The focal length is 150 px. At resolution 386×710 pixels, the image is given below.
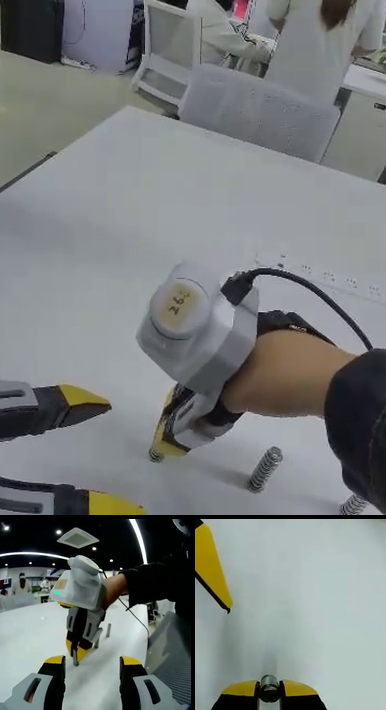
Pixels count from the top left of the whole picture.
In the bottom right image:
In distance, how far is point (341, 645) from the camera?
0.559 ft

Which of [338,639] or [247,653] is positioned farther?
[338,639]

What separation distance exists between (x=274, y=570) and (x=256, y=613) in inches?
2.50

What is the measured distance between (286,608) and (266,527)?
14.8cm

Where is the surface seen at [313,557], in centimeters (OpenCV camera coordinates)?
(3.5, -8.3, 20.5)

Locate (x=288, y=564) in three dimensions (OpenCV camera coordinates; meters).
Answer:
(-0.001, -0.067, 0.193)

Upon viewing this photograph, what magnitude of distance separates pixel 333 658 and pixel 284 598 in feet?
0.30

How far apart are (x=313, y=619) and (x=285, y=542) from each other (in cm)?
12.5

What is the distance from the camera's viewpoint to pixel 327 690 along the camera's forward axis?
150mm

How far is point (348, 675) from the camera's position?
16.0 centimetres

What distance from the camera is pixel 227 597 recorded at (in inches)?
2.72

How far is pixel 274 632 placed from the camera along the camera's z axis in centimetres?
16.1

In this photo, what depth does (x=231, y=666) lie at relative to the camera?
140 mm

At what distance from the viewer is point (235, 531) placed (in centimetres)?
20.2

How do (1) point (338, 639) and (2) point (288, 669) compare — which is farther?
(1) point (338, 639)

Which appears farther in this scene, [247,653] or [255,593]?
[255,593]

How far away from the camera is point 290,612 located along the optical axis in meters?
0.17
